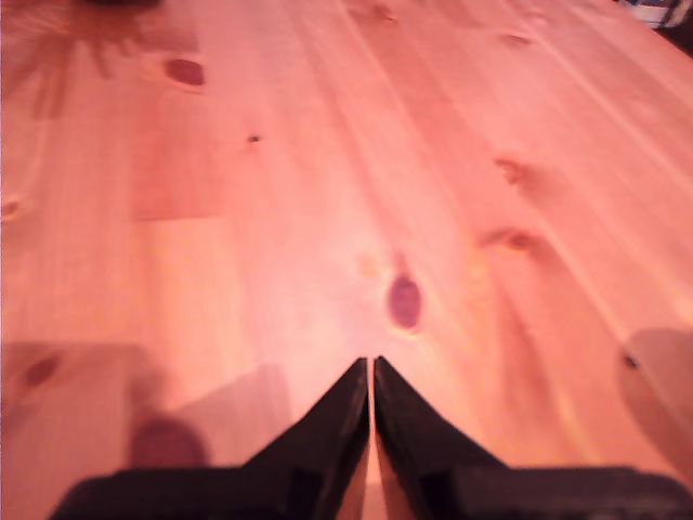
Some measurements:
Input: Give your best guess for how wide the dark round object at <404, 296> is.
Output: 1.7cm
